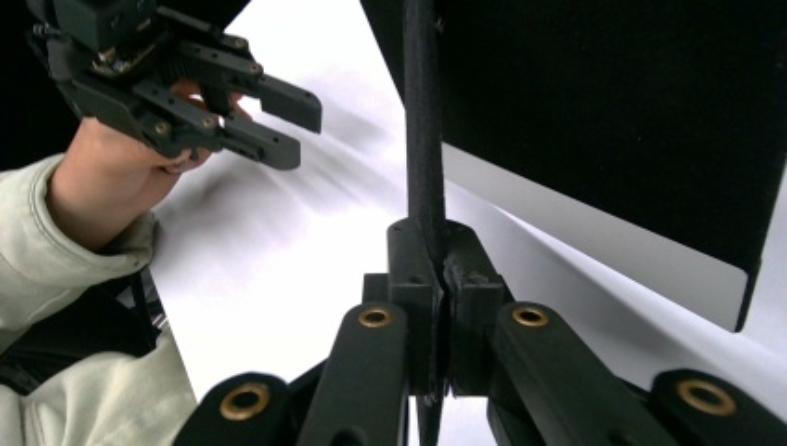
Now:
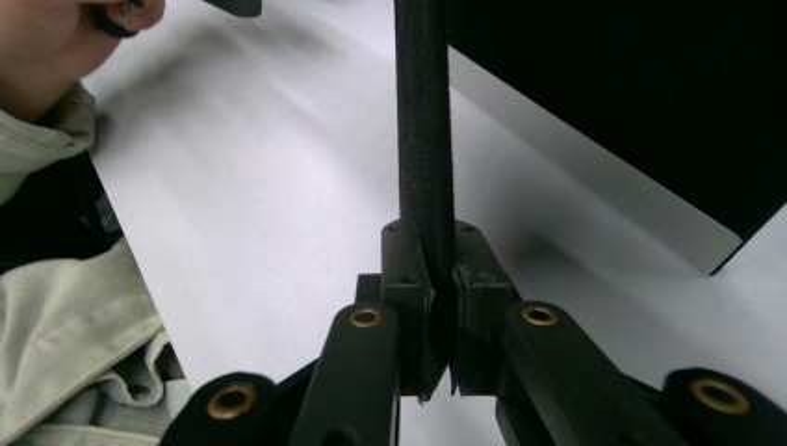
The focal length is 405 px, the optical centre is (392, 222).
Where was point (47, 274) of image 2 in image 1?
[102, 373]
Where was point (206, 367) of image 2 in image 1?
out of view
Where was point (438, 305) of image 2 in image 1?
on the gripper
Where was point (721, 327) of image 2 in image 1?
out of view
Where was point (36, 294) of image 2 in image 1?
[92, 395]
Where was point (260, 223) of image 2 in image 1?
[298, 334]
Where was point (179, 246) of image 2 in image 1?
[223, 352]
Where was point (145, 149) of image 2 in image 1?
[195, 254]
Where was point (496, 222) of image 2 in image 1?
hidden
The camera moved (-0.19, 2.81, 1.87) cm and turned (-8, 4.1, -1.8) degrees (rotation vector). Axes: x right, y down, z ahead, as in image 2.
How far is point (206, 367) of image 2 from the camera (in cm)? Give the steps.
Match in image 1: out of view, so can't triangulate
Depth by eye ≈ 18.9 cm
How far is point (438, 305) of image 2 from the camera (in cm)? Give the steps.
Match in image 1: it moves with the camera, so can't triangulate
Depth by eye ≈ 8.4 cm
